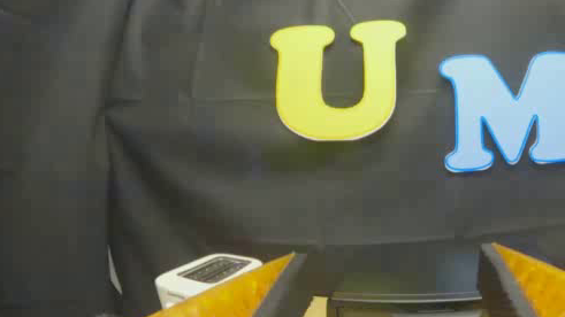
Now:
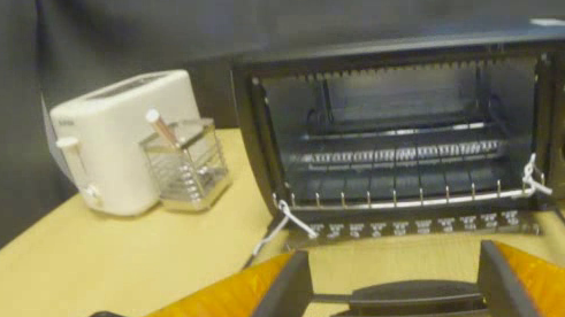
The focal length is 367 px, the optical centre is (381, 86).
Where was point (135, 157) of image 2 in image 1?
out of view
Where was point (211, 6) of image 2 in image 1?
[277, 202]
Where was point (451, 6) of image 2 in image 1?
[475, 220]
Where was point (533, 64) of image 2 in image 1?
hidden
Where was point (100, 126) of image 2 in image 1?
hidden
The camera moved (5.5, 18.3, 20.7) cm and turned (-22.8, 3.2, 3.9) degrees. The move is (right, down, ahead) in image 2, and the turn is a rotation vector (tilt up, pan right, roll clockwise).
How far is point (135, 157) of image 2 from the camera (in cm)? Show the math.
In image 1: out of view, so can't triangulate
Estimated depth ≈ 40.3 cm
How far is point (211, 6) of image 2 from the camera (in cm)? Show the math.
In image 1: (277, 202)
Lens distortion: too large to triangulate
Estimated depth ≈ 68.5 cm
